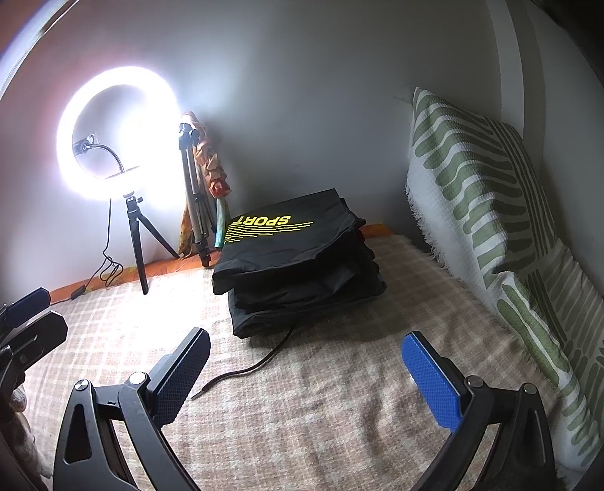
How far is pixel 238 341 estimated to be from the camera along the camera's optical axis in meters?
0.29

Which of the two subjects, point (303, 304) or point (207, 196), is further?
point (207, 196)

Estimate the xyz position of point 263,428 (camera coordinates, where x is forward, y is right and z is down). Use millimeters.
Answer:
(188, -40, 170)

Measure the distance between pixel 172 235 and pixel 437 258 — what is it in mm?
656

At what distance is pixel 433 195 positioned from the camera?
1.567ft

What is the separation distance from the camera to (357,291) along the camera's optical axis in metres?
0.33

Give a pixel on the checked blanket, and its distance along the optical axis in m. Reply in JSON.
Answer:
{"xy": [340, 397], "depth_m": 0.219}

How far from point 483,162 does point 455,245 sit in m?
0.22

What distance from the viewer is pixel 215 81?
0.36 meters

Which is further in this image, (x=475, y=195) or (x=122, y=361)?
(x=475, y=195)

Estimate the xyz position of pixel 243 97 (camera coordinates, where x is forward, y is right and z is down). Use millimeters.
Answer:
(401, -127, -346)

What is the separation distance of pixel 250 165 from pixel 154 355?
1.422ft

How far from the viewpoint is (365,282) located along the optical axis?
34.0 cm

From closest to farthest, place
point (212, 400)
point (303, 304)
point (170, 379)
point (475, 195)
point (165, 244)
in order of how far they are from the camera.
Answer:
1. point (170, 379)
2. point (212, 400)
3. point (303, 304)
4. point (475, 195)
5. point (165, 244)

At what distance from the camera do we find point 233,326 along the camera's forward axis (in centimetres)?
28.8

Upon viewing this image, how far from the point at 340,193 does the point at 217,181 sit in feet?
1.01

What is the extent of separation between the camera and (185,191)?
0.44m

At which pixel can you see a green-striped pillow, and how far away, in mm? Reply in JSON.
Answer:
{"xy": [491, 212], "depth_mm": 361}

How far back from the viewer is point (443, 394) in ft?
0.20
